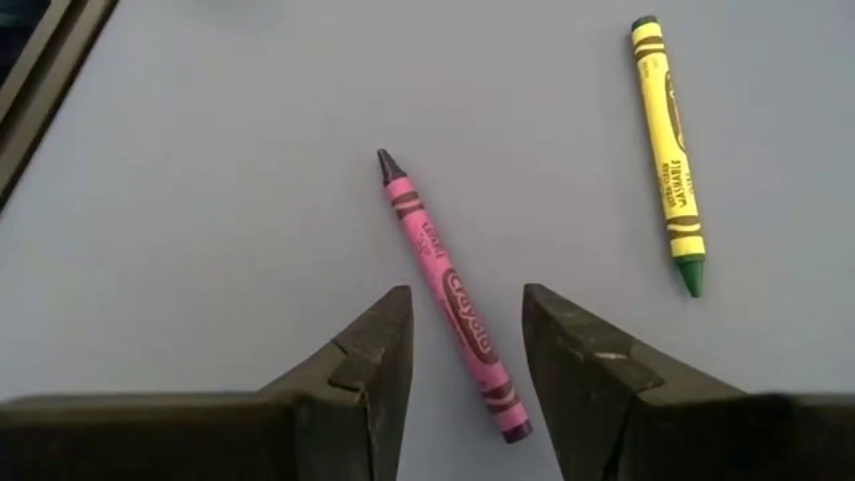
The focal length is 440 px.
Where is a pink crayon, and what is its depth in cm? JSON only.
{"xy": [448, 289], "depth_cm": 12.7}
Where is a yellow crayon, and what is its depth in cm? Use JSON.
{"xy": [668, 152], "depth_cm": 13.2}
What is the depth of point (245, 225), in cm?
13.8
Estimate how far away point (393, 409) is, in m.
0.08
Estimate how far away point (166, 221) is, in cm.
13.9
